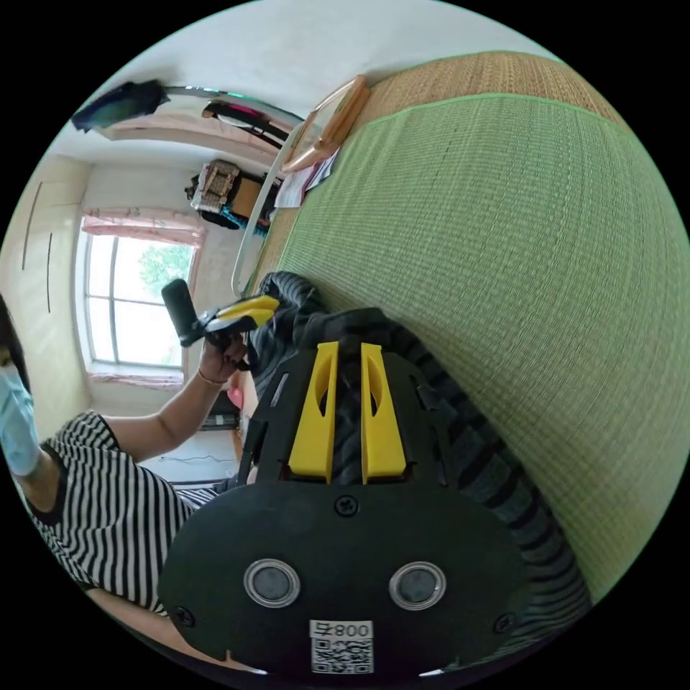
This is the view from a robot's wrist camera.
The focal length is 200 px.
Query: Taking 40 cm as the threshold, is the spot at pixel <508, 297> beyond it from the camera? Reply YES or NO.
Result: NO.
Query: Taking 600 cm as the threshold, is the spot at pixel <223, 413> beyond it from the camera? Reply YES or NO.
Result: NO.
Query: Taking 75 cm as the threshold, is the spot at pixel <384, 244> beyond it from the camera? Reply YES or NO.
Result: NO.
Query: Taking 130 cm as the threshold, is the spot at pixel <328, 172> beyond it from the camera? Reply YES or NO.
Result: NO.
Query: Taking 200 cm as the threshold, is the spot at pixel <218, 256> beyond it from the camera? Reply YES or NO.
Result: YES.
